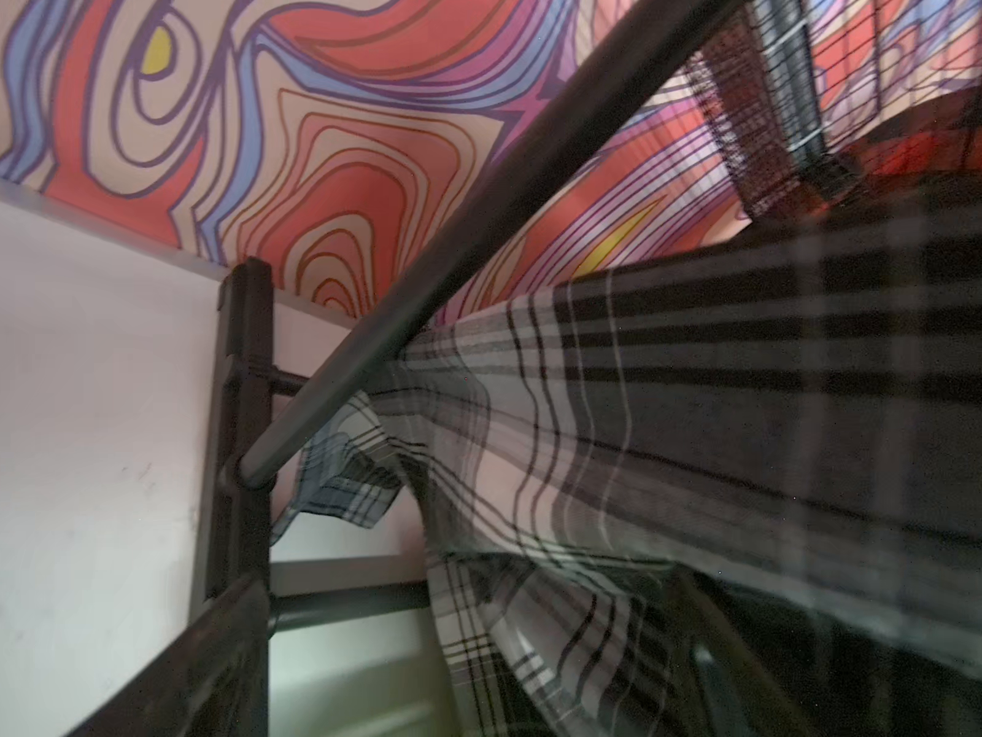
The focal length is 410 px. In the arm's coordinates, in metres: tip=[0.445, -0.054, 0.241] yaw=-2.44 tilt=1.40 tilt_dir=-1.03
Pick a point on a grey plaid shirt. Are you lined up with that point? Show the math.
Grey plaid shirt: pixel (822, 341)
Where the gripper would land if lowered straight down: (449, 595)
Error right in the picture ≈ 0.001 m
Error up in the picture ≈ 0.010 m
Picture right, in the arm's axes = (cos(yaw), sin(yaw)) = (cos(-2.44), sin(-2.44)) = (-0.764, -0.645)
Picture up, in the arm's axes = (-sin(yaw), cos(yaw)) = (0.645, -0.764)
Move = error right * picture right + error up * picture up = 0.001 * (-0.764, -0.645) + 0.010 * (0.645, -0.764) = (0.006, -0.008) m
New position = tip + move = (0.445, -0.054) + (0.006, -0.008) = (0.451, -0.062) m
Distance to move = sqrt(0.006^2 + (-0.008)^2) = 0.010 m
Lined up (within 0.02 m)? 0.010 < 0.02, so yes
